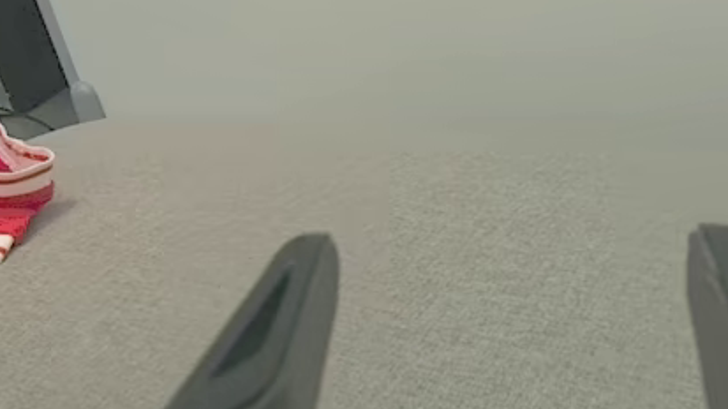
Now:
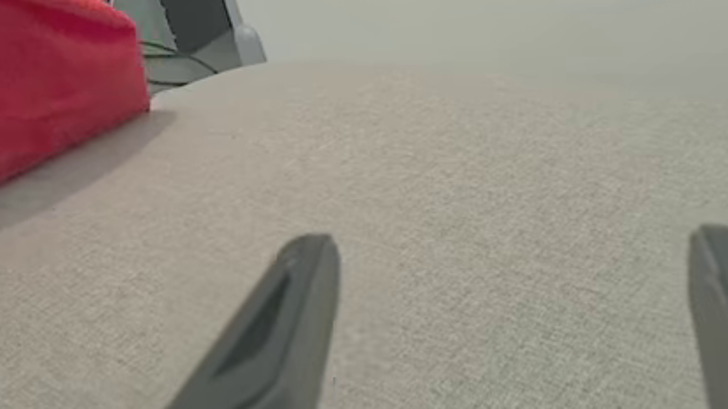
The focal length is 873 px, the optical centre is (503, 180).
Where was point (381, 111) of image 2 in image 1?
[208, 161]
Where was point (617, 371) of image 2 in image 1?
[405, 375]
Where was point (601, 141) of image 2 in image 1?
[411, 179]
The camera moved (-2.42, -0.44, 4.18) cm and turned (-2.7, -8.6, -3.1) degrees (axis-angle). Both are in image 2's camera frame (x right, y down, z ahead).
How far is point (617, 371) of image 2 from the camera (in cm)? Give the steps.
Match in image 1: (405, 375)
Lens distortion: small
Corrected for the turn = (405, 375) rotated by (2.7, 8.6, 3.1) degrees = (528, 329)
Shift in x = 528 - 617 = -89 px
Pixels from centre = 528 - 503 = 25 px
Depth = (focal length × move right - pixels from centre × move ahead) / shift = (873 × (-2.42) - 25 × 4.18) / (-89) = (-2112.66 - 104.5) / (-89) = -2217.16 / (-89) = 24.9 cm
